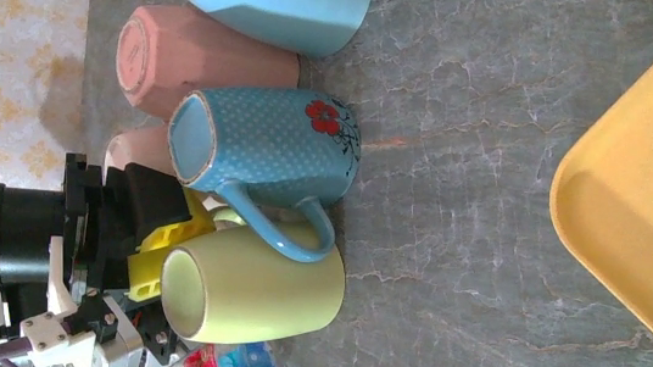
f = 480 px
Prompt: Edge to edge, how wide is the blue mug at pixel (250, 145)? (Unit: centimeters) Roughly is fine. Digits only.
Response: 8

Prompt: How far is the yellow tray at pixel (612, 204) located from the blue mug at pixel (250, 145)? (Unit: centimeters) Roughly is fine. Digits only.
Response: 18

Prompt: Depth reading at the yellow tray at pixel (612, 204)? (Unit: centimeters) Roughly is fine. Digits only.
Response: 21

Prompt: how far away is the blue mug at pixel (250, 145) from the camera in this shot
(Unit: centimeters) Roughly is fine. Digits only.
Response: 27

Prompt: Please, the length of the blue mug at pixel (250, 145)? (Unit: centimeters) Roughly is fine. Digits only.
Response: 12

